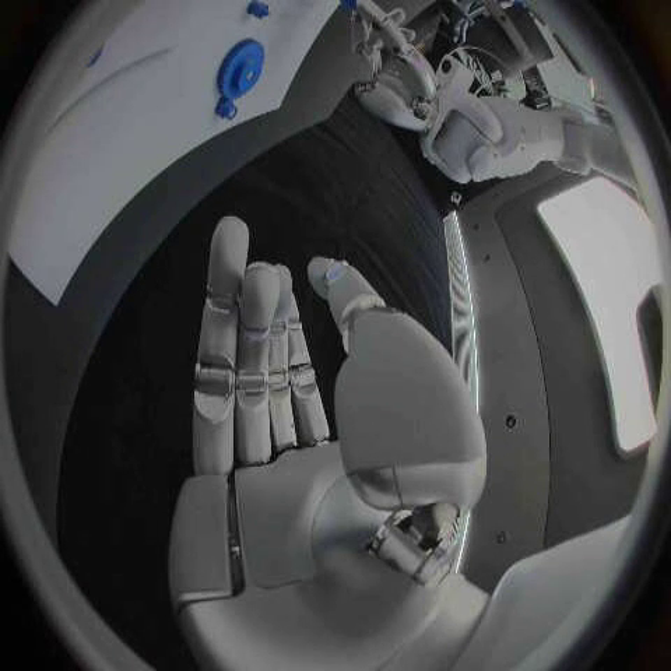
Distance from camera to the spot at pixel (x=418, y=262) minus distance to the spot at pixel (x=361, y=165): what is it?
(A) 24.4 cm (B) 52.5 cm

(A)

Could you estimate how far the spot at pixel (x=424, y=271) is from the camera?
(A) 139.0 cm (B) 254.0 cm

(A)

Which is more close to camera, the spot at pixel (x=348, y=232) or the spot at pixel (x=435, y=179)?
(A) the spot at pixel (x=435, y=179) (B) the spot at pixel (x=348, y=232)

(B)

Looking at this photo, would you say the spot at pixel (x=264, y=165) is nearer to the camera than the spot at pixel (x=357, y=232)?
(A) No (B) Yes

(B)

